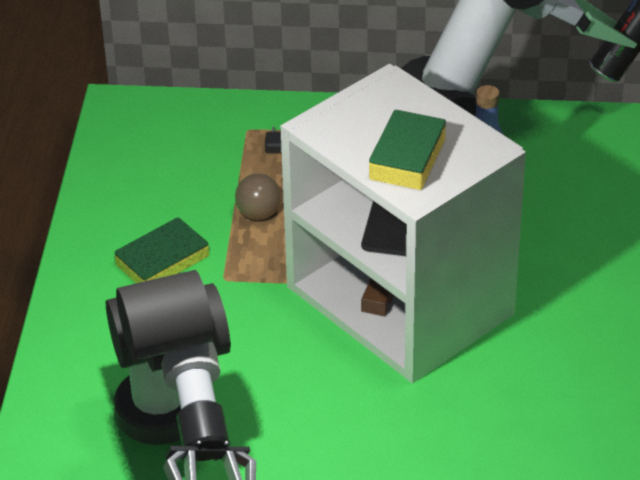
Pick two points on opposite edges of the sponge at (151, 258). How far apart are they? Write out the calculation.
Physical size ≈ 11.8 cm
Edge pixels: (125, 273), (197, 234)
Size in pixels = √((197 − 125)² + (273 − 234)²) = 82 px
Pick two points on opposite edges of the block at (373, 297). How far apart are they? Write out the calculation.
Physical size ≈ 3.8 cm
Edge pixels: (364, 294), (389, 304)
Size in pixels = √((389 − 364)² + (304 − 294)²) = 27 px
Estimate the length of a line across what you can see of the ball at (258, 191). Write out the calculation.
Physical size ≈ 6.6 cm
Edge pixels: (258, 173), (258, 219)
Size in pixels = 219 − 173 = 46 px
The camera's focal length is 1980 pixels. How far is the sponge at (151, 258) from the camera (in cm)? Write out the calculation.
Distance = focal length × physical size ÷ size in pixels = 1980 × 11.8 ÷ 82 = 284.9 cm
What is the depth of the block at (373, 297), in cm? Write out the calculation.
Distance = focal length × physical size ÷ size in pixels = 1980 × 3.8 ÷ 27 = 278.7 cm
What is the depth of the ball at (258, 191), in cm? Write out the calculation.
Distance = focal length × physical size ÷ size in pixels = 1980 × 6.6 ÷ 46 = 284.1 cm
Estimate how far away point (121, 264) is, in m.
2.78
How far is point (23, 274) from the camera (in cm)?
416.0
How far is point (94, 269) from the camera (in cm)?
279.1
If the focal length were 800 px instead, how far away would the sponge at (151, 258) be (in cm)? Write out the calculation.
Distance = focal length × physical size ÷ size in pixels = 800 × 11.8 ÷ 82 = 115.1 cm
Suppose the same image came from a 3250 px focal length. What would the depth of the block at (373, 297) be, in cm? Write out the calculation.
Distance = focal length × physical size ÷ size in pixels = 3250 × 3.8 ÷ 27 = 457.4 cm
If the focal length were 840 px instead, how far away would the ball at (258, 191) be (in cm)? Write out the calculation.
Distance = focal length × physical size ÷ size in pixels = 840 × 6.6 ÷ 46 = 120.5 cm
